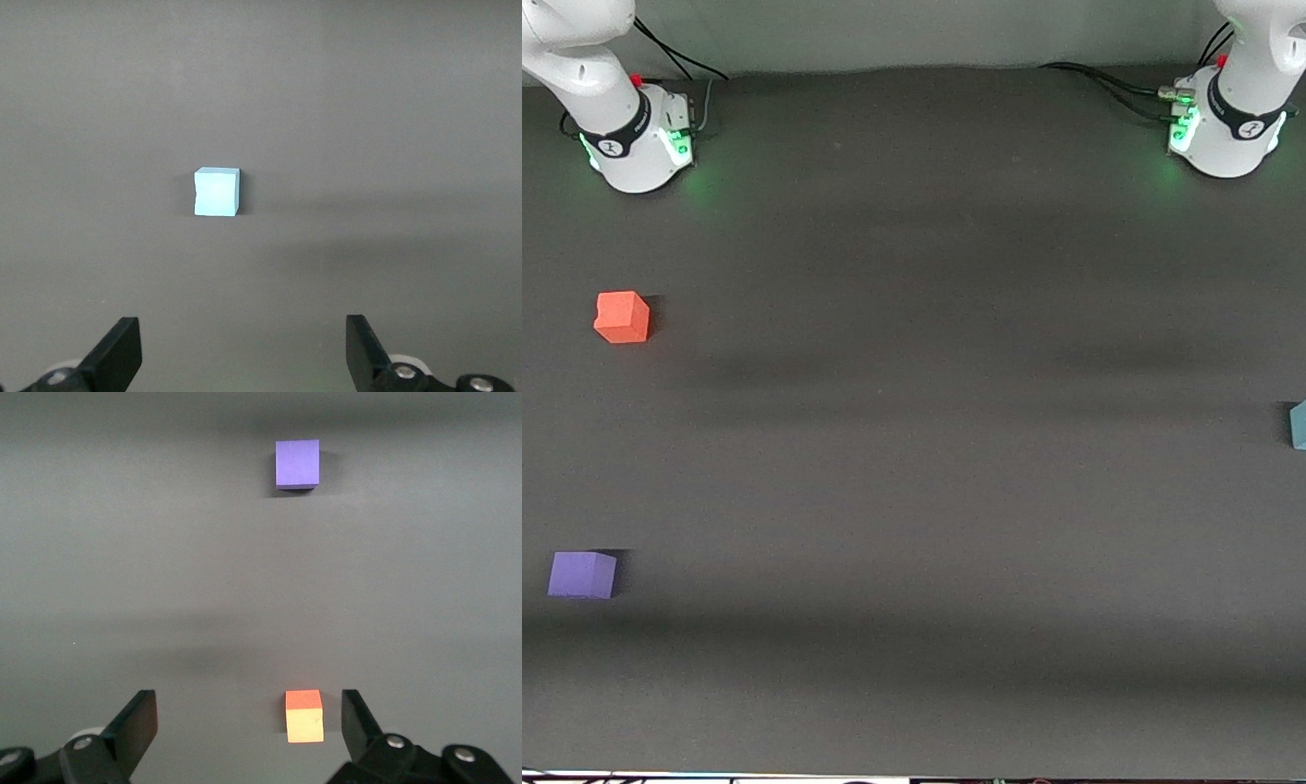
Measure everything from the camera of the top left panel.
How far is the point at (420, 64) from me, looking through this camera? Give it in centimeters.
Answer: 51.5
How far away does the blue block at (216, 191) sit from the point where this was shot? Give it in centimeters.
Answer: 50.0
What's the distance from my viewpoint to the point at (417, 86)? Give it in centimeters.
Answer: 52.2
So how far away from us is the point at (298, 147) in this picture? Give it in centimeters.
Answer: 54.7
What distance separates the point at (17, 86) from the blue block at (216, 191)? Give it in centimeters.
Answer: 34.8
